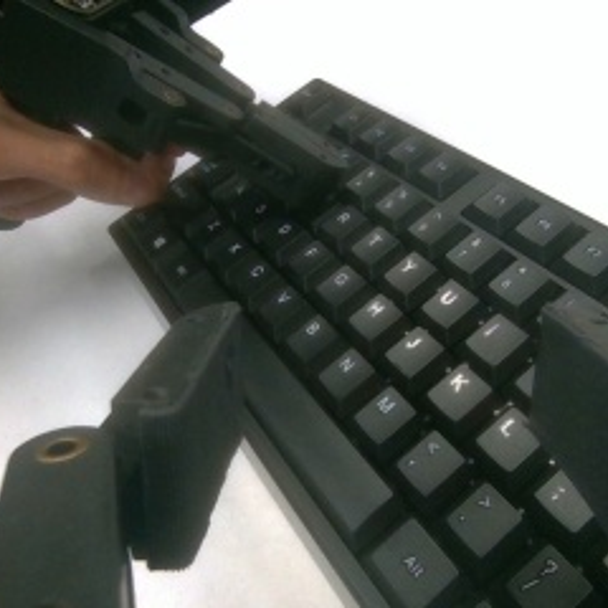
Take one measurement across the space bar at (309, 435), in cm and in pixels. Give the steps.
Physical size ~ 1.7 cm
Edge pixels: (284, 455), (331, 420)
Size in the image = sqrt((331 - 284)**2 + (455 - 420)**2) = 59 px
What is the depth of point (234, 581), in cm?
15.8
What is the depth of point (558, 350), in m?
0.089
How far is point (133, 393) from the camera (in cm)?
7.1
